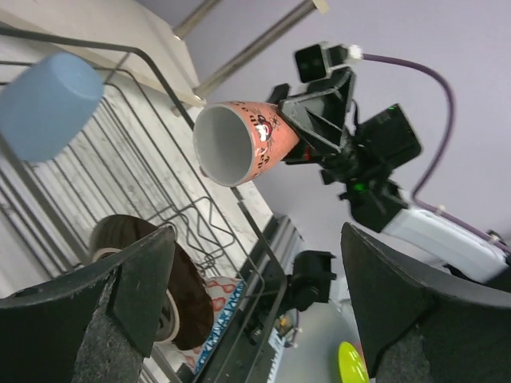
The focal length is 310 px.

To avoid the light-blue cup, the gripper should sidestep right.
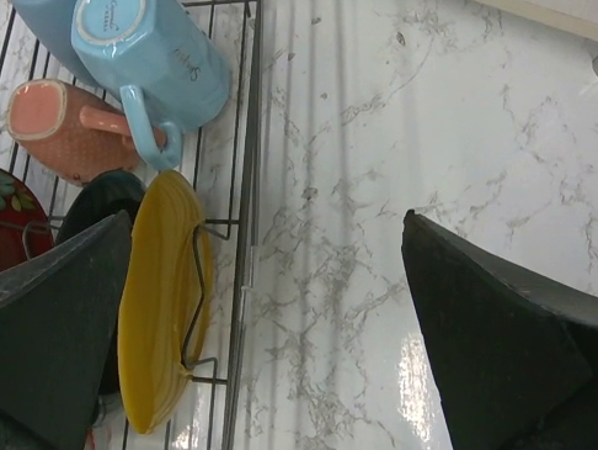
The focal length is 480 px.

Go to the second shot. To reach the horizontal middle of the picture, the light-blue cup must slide right.
